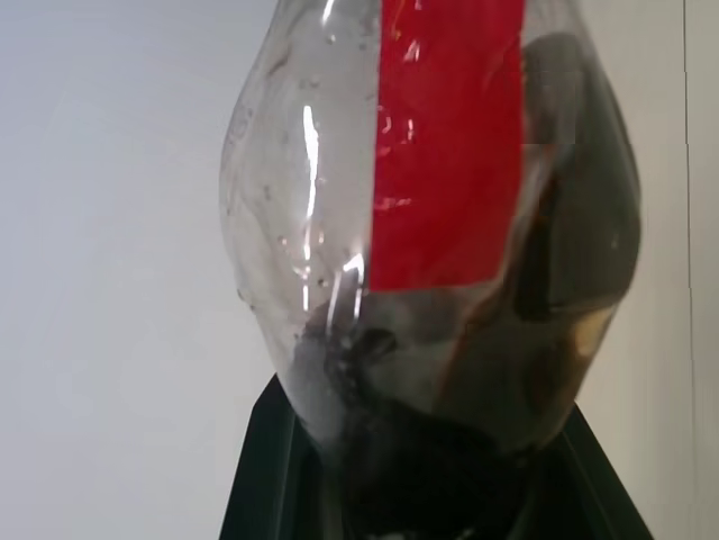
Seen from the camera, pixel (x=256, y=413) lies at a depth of 6.8 centimetres.
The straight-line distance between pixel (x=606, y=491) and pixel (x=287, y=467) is 4.7 centimetres.
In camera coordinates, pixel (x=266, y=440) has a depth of 6.4 centimetres.
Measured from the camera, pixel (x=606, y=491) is 6.4 centimetres away.
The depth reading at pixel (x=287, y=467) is 6.2 centimetres.
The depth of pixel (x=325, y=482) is 6.5 centimetres.
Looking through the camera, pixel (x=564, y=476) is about 6.5 centimetres away.
